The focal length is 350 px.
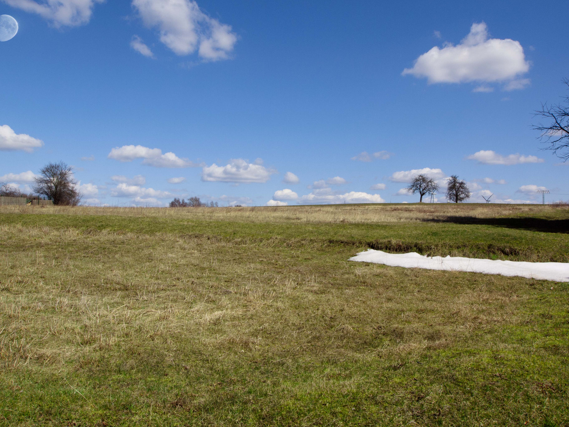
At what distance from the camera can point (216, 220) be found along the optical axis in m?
27.7

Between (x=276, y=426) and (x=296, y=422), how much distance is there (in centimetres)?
23

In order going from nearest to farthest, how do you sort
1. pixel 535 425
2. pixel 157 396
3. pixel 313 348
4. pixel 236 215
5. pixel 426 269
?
pixel 535 425 < pixel 157 396 < pixel 313 348 < pixel 426 269 < pixel 236 215

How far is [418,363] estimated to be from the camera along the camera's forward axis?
17.8ft

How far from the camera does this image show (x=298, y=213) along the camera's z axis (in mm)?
37056

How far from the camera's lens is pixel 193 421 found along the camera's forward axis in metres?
4.11

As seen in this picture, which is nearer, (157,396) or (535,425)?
(535,425)

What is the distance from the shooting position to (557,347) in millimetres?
5860

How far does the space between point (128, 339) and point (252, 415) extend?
3.53 meters

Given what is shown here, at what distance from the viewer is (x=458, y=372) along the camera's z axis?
505 cm

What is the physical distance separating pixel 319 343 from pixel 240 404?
245 centimetres

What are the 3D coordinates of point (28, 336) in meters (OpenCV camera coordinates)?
(-4.79, 2.30, 6.64)

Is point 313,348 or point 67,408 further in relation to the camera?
point 313,348

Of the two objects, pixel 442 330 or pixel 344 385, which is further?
pixel 442 330

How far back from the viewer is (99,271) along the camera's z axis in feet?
41.7

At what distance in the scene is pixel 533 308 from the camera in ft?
27.9

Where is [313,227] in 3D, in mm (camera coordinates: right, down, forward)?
(1910, 919, 23467)

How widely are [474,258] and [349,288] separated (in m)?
7.40

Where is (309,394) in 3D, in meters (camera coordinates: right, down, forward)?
(0.32, 2.35, 4.60)

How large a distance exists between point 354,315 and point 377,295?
2223 mm

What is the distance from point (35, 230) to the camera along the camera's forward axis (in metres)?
22.9

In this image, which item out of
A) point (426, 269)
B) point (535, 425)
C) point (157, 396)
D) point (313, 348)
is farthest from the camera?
point (426, 269)

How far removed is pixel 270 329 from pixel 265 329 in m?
0.10
